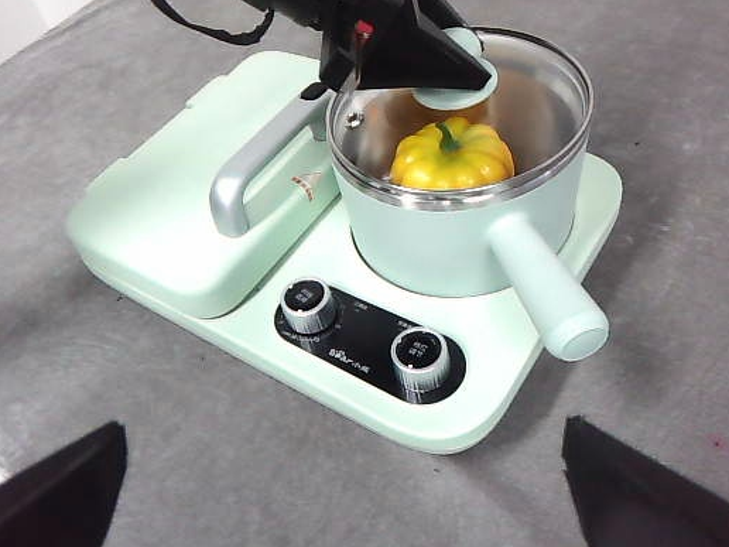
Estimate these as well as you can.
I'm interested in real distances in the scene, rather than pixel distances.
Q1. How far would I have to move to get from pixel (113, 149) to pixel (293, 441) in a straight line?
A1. 41.6 centimeters

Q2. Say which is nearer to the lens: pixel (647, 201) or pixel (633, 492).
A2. Pixel (633, 492)

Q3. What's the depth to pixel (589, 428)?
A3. 11.6 centimeters

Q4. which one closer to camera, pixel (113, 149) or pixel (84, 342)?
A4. Pixel (84, 342)

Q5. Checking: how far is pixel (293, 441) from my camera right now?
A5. 42.2 centimeters

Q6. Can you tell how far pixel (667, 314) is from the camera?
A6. 43.8 centimeters

